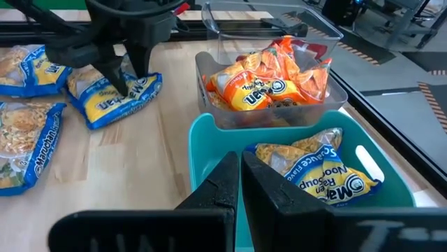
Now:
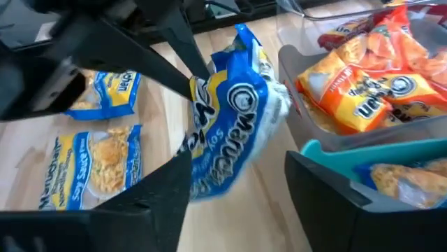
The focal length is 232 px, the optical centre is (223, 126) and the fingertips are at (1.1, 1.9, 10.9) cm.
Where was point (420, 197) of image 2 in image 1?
[283, 164]
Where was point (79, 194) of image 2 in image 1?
out of view
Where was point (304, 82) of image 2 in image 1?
[213, 81]
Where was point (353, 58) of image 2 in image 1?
[251, 66]
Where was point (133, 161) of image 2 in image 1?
[48, 132]
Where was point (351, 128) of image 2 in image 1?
[240, 110]
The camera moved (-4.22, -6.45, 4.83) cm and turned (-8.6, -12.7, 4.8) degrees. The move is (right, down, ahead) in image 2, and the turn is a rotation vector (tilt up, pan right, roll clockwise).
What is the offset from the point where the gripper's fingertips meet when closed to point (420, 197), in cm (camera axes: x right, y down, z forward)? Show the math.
Same point in image 1: (283, 164)
Lens distortion: small
Corrected for the turn = (283, 164) rotated by (8.6, 12.7, -4.8) degrees = (343, 123)
Parallax in x = 343 - 420 = -77 px
Pixels from centre = 343 - 223 = 120 px
Depth = (focal length * move right - pixels from centre * move ahead) / parallax = (232 * (-4.22) - 120 * 4.83) / (-77) = (-979.04 - 579.6) / (-77) = -1558.64 / (-77) = 20.2 cm
Right of the camera: about 17.4 cm
Down from the camera: about 6.4 cm
From the fingertips = (right, down, depth) - fingertips = (17.4, 6.4, 20.2) - (1.1, 1.9, 10.9) = (16.3, 4.5, 9.3) cm
Would closing now pinch that exact spot? no
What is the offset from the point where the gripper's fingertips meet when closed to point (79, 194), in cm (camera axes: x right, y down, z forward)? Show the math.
Same point in image 1: out of view, so can't triangulate
Depth by eye: about 24.0 cm
Right of the camera: about -15.1 cm
Down from the camera: about 7.1 cm
From the fingertips = (right, down, depth) - fingertips = (-15.1, 7.1, 24.0) - (1.1, 1.9, 10.9) = (-16.2, 5.2, 13.1) cm
Would closing now pinch that exact spot? no
